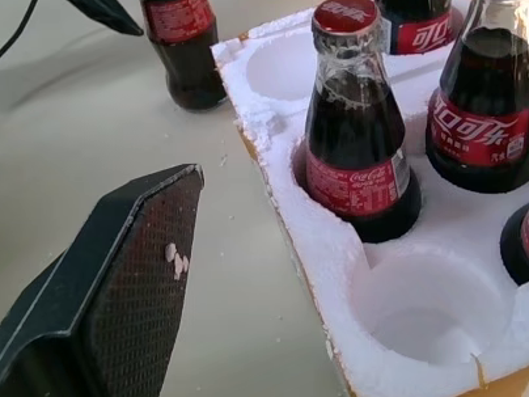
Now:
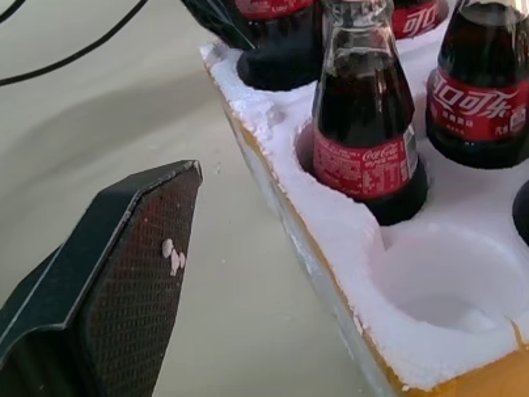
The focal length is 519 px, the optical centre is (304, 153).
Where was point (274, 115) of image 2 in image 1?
[274, 125]
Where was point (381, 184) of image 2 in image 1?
[369, 203]
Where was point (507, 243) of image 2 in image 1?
[491, 271]
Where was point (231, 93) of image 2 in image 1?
[237, 98]
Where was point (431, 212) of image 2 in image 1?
[420, 233]
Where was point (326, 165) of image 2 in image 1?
[317, 182]
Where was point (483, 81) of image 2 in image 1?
[482, 109]
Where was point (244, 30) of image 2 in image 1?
moved
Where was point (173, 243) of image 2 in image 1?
on the gripper
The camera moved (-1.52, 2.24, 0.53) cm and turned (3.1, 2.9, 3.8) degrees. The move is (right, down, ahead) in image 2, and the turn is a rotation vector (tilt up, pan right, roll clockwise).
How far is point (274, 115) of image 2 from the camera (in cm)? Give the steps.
Match in image 1: (274, 125)
Lens distortion: small
Corrected for the turn = (274, 125) rotated by (-3.1, -2.9, -3.8) degrees = (247, 156)
Disparity in y = 156 - 115 = 41 px
Pixels from centre = 156 - 153 = 3 px
Depth = (focal length * move down - pixels from centre * move ahead) / disparity = (519 * 2.24 - 3 * 0.53) / 41 = (1162.56 - 1.59) / 41 = 1160.97 / 41 = 28.3 cm
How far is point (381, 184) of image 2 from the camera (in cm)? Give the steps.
Match in image 1: (369, 203)
Lens distortion: small
Corrected for the turn = (369, 203) rotated by (-3.1, -2.9, -3.8) degrees = (347, 228)
Disparity in y = 228 - 184 = 44 px
Pixels from centre = 228 - 153 = 75 px
Depth = (focal length * move down - pixels from centre * move ahead) / disparity = (519 * 2.24 - 75 * 0.53) / 44 = (1162.56 - 39.75) / 44 = 1122.81 / 44 = 25.5 cm
